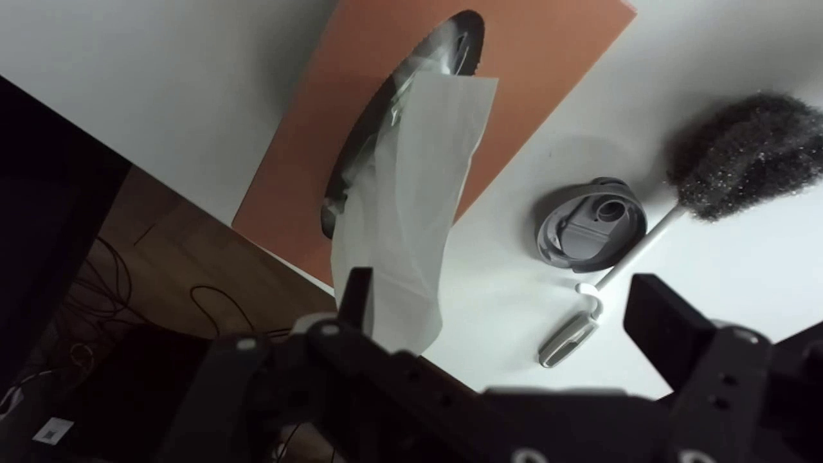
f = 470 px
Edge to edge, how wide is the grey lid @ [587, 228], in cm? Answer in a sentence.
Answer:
The breadth of the grey lid @ [587, 228] is about 9.2 cm.
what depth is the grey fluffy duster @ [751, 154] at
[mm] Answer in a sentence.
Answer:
In camera coordinates, the grey fluffy duster @ [751, 154] has a depth of 295 mm.
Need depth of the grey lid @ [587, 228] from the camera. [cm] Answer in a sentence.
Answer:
The camera is separated from the grey lid @ [587, 228] by 38.4 cm.
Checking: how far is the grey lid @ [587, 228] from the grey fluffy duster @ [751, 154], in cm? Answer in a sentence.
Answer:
A string stretched from the grey lid @ [587, 228] to the grey fluffy duster @ [751, 154] would measure 12.1 cm.
